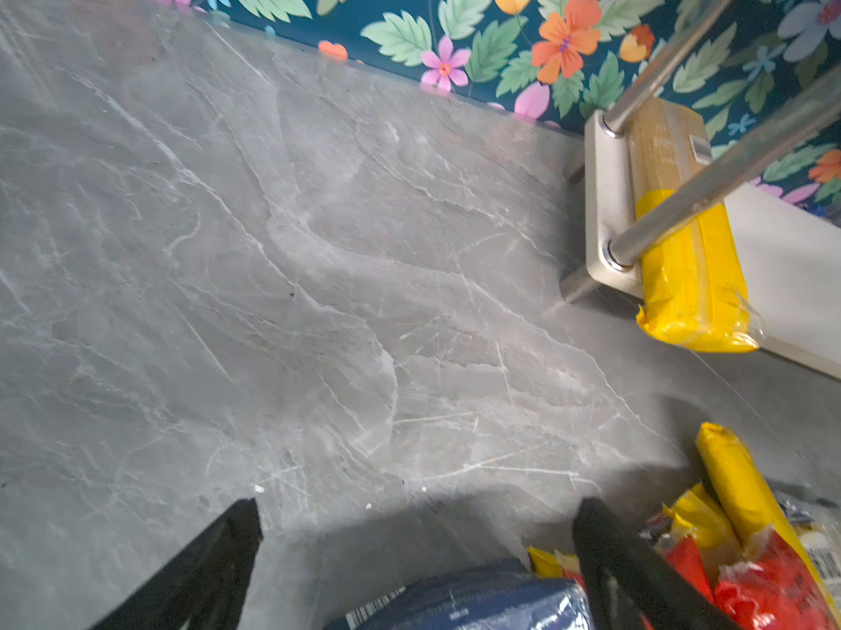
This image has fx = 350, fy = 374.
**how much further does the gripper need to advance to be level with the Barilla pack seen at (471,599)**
0.036 meters.

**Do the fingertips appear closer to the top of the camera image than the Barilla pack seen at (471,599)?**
Yes.

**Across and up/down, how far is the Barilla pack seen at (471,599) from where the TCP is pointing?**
0.024 meters to the right and 0.111 meters down.

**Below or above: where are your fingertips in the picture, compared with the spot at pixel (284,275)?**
Below.

